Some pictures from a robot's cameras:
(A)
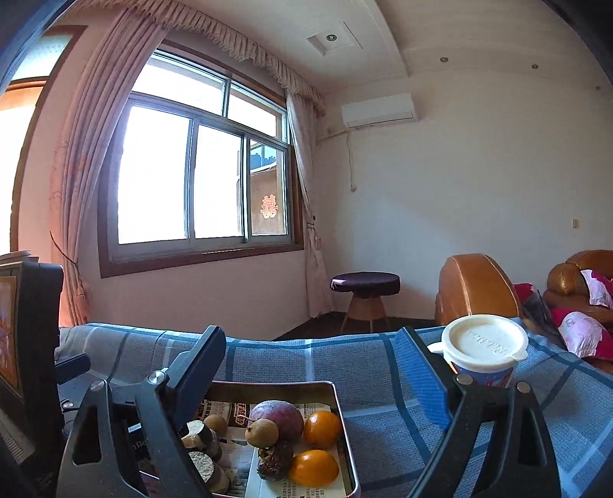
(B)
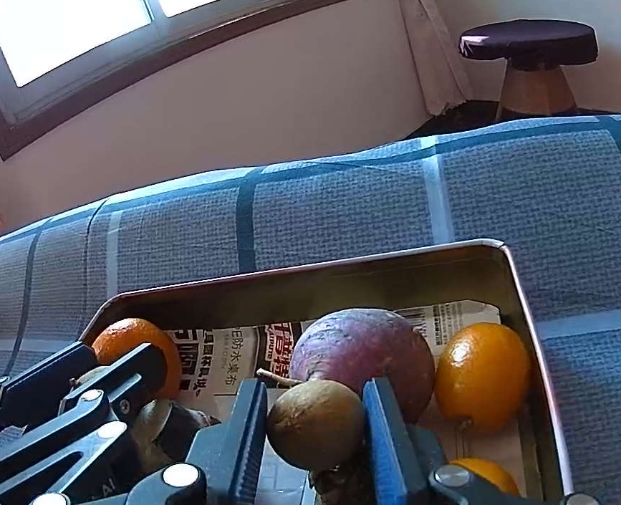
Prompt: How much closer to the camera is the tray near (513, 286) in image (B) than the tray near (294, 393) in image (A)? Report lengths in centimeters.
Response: 8.6 centimeters

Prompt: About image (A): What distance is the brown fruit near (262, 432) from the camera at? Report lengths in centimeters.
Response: 14.7 centimeters

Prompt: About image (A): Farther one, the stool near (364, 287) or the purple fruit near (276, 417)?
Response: The stool

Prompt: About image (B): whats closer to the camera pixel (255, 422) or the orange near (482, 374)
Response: Pixel (255, 422)

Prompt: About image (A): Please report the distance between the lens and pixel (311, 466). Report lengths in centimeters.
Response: 13.0 centimeters

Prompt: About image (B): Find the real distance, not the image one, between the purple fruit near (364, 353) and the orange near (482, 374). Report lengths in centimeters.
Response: 3.9 centimeters

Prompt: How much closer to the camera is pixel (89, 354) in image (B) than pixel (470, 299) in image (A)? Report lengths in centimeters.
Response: 68.2 centimeters

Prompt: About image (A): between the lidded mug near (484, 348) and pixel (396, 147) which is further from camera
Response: Pixel (396, 147)

